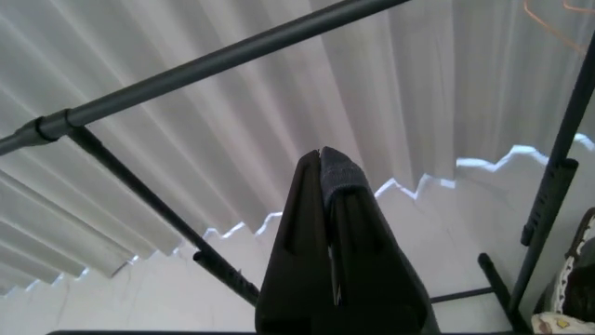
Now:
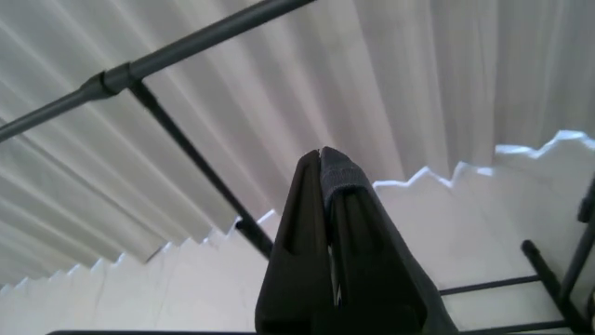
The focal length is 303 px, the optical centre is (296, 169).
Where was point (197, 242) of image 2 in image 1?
[166, 254]
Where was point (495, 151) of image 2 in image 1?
[455, 164]
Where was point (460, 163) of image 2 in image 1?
[425, 175]
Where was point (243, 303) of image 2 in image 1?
[211, 318]
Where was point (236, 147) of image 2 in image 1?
[203, 161]
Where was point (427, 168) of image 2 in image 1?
[393, 180]
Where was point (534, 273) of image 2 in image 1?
[488, 285]
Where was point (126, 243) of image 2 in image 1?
[91, 258]
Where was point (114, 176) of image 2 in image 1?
[75, 190]
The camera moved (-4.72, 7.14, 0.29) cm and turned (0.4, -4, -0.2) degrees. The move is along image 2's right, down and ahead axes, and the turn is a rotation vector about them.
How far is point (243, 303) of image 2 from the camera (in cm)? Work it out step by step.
Match in image 1: (211, 318)
Lens distortion: small
With the camera's turn undone = (211, 318) rotated by (-0.4, 4, 0.2) degrees = (233, 318)
Disparity in y = 318 - 303 = 15 px
Pixels from centre = 318 - 169 = 149 px
Depth = (focal length * move down - pixels from centre * move ahead) / disparity = (303 * 7.14 - 149 * 0.29) / 15 = (2163.42 - 43.21) / 15 = 2120.21 / 15 = 141.3 cm
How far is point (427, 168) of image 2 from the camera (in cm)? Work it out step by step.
Match in image 1: (393, 180)
Lens distortion: small
With the camera's turn undone = (393, 180) rotated by (-0.4, 4, 0.2) degrees = (417, 183)
Disparity in y = 183 - 168 = 15 px
Pixels from centre = 183 - 169 = 14 px
Depth = (focal length * move down - pixels from centre * move ahead) / disparity = (303 * 7.14 - 14 * 0.29) / 15 = (2163.42 - 4.06) / 15 = 2159.36 / 15 = 144.0 cm
